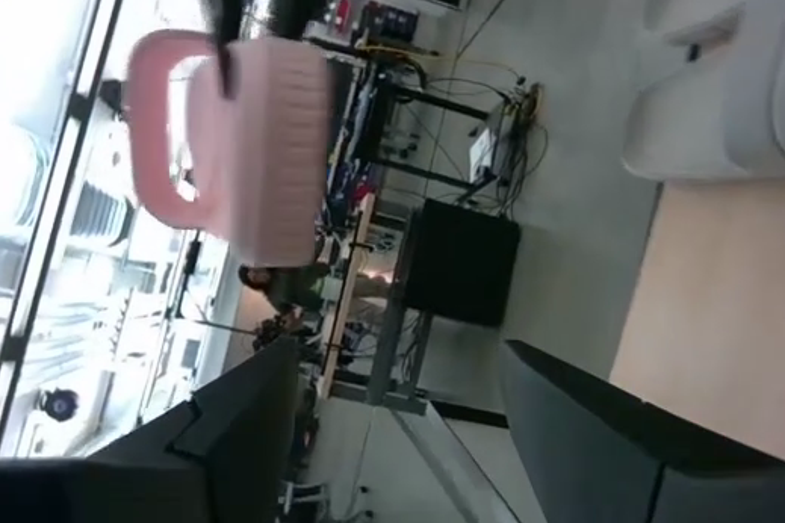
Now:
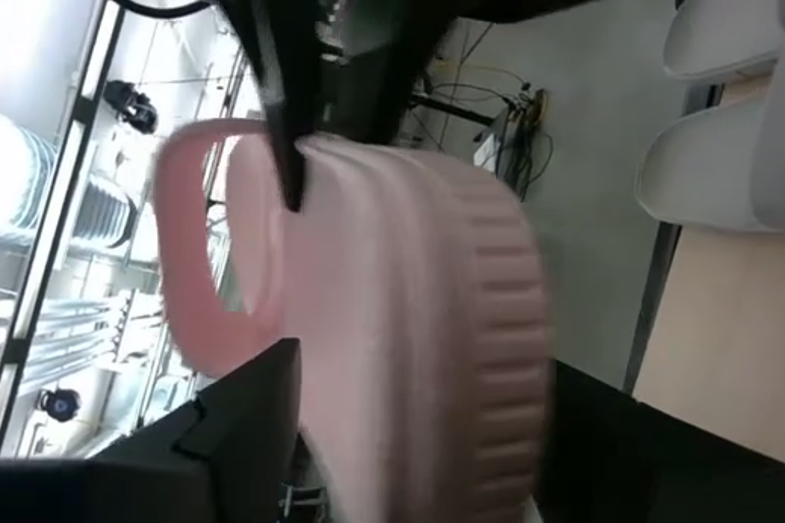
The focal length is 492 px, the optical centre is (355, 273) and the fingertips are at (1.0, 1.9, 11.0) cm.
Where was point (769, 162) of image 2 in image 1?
[738, 99]
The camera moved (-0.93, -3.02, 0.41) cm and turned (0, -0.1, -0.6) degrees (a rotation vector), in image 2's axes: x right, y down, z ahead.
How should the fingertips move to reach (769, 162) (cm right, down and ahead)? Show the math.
In image 1: (738, 99)
Lens distortion: small
With the camera's turn undone = (738, 99) rotated by (0, 0.1, 0.6) degrees = (741, 103)
Disparity in y = 103 − 162 = -59 px
Pixels from centre = 103 − 273 = -170 px
Depth = (focal length × move down − pixels from centre × move ahead) ÷ disparity = (492 × (-3.02) − (-170) × 0.41) ÷ (-59) = (-1485.84 − (-69.7)) ÷ (-59) = -1416.14 ÷ (-59) = 24.0 cm
Right of the camera ≈ 20.5 cm
Down from the camera ≈ -5.5 cm
From the fingertips = (right, down, depth) − fingertips = (20.5, -5.5, 24.0) − (1.0, 1.9, 11.0) = (19.5, -7.4, 13.0) cm
Between the fingers? no
